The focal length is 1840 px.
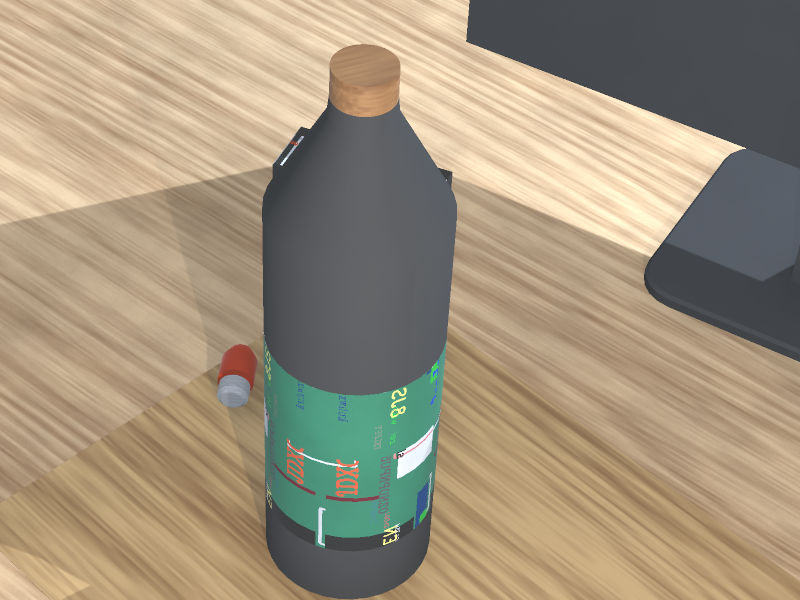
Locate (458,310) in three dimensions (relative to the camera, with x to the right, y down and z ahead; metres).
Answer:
(0.036, 0.006, 1.118)

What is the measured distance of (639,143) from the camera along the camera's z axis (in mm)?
1243

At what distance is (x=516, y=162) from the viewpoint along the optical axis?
122.2cm

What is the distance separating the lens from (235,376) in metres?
1.043

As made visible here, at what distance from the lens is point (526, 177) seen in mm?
1212

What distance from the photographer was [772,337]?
3.603ft

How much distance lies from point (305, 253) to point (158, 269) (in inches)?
13.76

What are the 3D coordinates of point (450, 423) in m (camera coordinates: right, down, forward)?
(0.029, 0.071, 1.050)

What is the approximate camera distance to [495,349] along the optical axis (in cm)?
109.5

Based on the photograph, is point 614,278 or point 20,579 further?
point 614,278

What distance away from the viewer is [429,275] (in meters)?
0.816

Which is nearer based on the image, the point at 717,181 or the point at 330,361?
the point at 330,361

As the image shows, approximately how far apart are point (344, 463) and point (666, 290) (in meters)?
0.318

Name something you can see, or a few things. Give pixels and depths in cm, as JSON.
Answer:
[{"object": "plug", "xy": [236, 375], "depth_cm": 104.3}]

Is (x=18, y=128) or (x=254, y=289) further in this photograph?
(x=18, y=128)

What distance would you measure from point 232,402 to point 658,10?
0.345 meters

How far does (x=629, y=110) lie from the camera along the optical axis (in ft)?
4.162

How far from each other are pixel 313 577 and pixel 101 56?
48.9 cm
